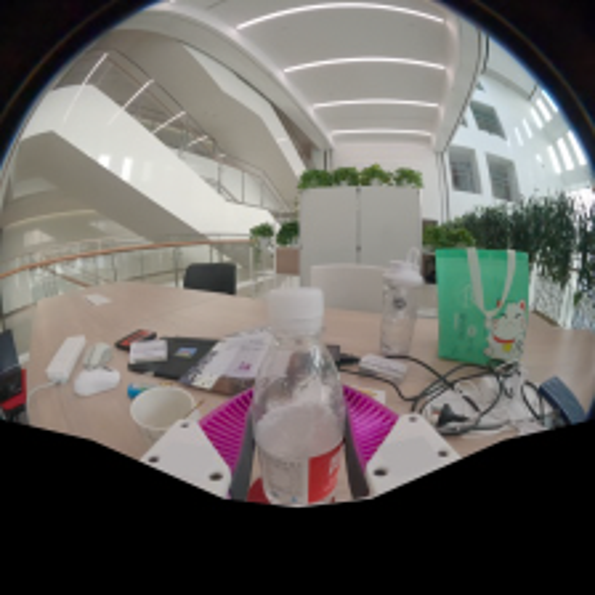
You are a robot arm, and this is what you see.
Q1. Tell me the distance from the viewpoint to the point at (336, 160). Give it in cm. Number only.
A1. 682.0

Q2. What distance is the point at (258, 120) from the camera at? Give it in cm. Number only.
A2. 380.1

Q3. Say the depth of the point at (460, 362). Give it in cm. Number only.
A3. 40.0

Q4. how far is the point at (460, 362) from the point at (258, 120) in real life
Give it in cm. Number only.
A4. 527.9

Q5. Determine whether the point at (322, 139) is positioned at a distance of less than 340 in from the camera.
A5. yes

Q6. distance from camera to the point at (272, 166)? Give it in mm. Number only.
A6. 5384

